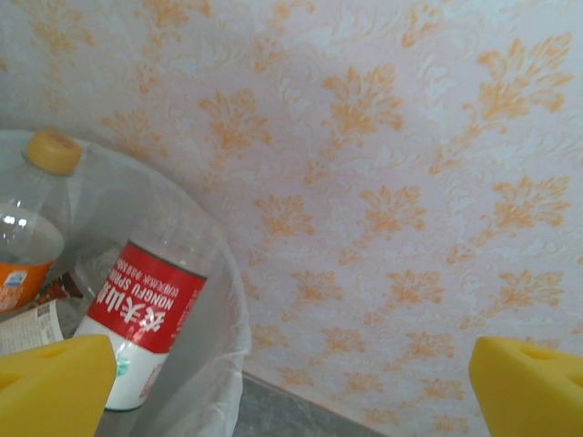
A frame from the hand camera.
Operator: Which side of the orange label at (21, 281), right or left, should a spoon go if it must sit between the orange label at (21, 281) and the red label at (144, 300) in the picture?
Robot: right
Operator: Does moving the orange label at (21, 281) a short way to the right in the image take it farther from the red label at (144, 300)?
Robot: no
